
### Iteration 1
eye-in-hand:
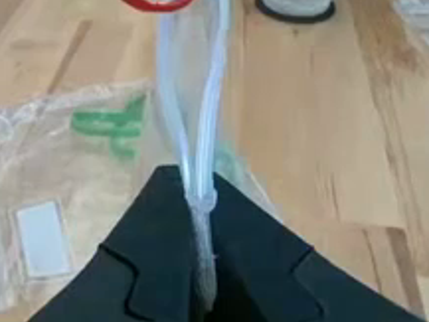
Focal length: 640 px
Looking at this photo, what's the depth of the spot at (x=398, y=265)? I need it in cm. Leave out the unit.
33.7
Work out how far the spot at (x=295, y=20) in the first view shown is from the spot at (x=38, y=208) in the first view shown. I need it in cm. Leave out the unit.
28.1
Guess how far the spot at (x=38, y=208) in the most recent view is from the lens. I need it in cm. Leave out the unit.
33.7

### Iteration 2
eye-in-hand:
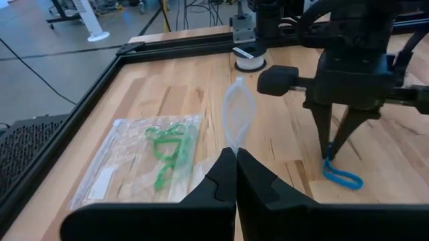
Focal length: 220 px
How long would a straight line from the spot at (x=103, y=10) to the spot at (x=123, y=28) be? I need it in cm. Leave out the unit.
88.3
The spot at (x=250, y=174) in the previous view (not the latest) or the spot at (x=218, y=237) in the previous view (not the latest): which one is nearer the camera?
spot at (x=218, y=237) in the previous view (not the latest)
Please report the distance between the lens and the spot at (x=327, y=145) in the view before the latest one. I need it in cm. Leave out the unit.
40.6
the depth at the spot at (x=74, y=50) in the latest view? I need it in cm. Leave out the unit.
270.1
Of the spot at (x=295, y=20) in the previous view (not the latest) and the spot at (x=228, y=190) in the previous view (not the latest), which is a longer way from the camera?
spot at (x=295, y=20) in the previous view (not the latest)
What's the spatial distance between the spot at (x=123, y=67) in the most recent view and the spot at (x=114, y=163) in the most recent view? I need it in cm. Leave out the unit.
30.9
